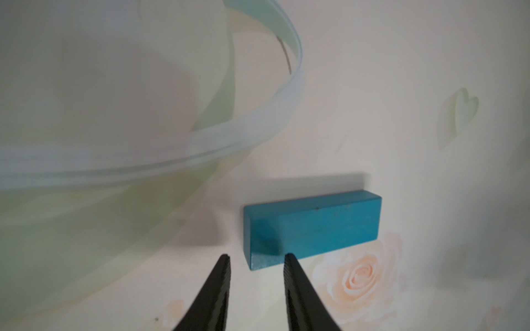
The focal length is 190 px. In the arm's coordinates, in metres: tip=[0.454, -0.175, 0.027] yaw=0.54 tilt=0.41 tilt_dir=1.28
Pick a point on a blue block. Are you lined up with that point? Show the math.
Blue block: pixel (306, 226)
Where the gripper would land: (256, 258)
Offset right in the picture ~ 0.031 m
Offset up in the picture ~ 0.012 m
Picture right, in the arm's axes = (cos(yaw), sin(yaw)) = (cos(0.54), sin(0.54)) = (0.858, 0.514)
Picture up, in the arm's axes = (-sin(yaw), cos(yaw)) = (-0.514, 0.858)
Move = offset right * picture right + offset up * picture up = 0.031 * (0.858, 0.514) + 0.012 * (-0.514, 0.858) = (0.020, 0.026) m
New position = tip + move = (0.454, -0.175) + (0.020, 0.026) = (0.474, -0.149) m
Length of the move = sqrt(0.020**2 + 0.026**2) = 0.033 m
Lined up (within 0.02 m)? 0.033 >= 0.02, so no
